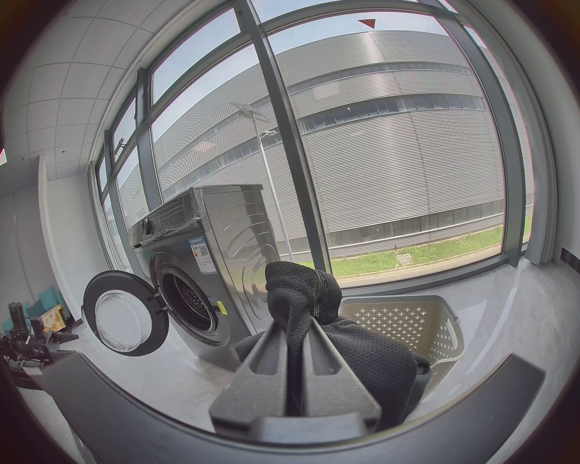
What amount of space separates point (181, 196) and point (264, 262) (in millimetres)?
380

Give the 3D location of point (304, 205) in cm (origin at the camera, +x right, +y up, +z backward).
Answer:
(7.2, 13.6, -79.4)

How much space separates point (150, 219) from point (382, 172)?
1086mm

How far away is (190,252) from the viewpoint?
1.321 feet

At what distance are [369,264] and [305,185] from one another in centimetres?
64.9

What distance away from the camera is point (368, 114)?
2.245 feet

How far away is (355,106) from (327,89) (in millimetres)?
189

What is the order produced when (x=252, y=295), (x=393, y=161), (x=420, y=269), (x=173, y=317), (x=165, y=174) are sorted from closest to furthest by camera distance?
1. (x=252, y=295)
2. (x=173, y=317)
3. (x=393, y=161)
4. (x=420, y=269)
5. (x=165, y=174)

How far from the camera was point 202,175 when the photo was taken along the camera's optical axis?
3.568ft

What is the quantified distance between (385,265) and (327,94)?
1.099m

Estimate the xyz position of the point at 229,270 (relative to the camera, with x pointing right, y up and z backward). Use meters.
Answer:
(-0.175, -0.110, -0.423)

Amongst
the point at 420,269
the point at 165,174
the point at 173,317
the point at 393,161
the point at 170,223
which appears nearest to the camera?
the point at 170,223

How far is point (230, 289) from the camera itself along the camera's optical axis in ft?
1.357

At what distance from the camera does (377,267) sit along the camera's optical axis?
929mm

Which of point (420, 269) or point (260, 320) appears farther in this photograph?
point (420, 269)

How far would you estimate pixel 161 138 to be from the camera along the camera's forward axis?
114.7 centimetres

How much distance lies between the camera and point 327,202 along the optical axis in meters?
0.908

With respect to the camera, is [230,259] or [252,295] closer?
[230,259]

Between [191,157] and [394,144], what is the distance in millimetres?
1447

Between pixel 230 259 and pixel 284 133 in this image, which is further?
pixel 284 133

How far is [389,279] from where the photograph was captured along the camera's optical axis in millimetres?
925

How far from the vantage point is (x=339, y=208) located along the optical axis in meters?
0.897

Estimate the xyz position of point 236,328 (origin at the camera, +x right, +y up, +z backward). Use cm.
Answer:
(-17.8, -31.6, -44.8)
